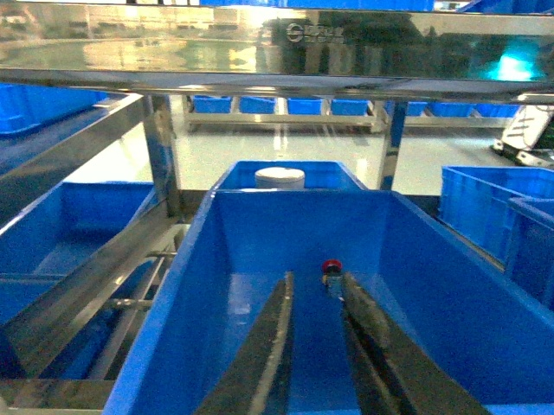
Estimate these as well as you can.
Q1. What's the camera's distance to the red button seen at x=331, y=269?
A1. I'd estimate 26.5in.

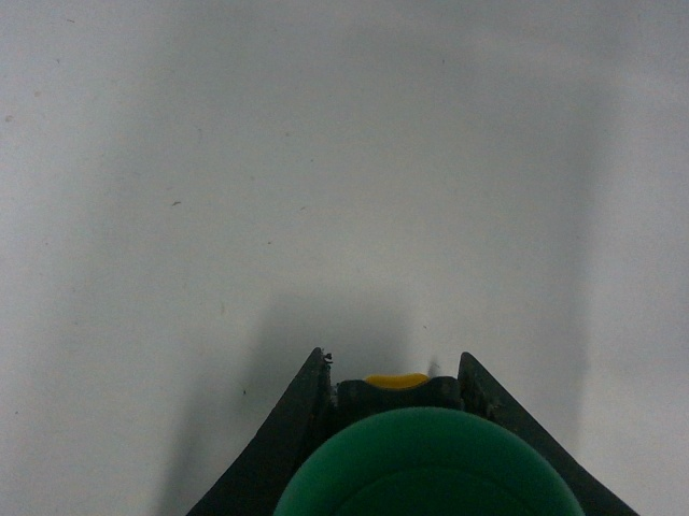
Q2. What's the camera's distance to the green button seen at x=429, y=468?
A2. I'd estimate 2.4in.

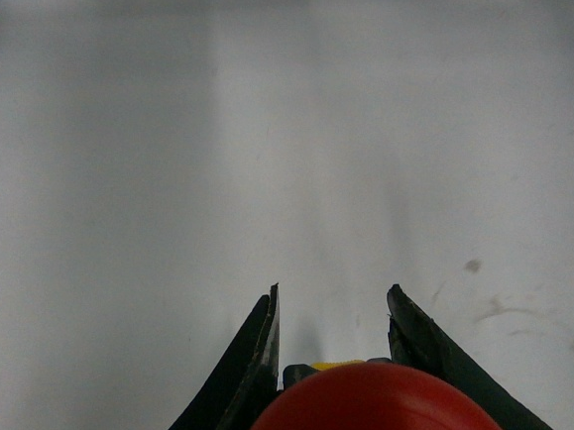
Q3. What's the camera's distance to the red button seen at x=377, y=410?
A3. I'd estimate 2.2in.

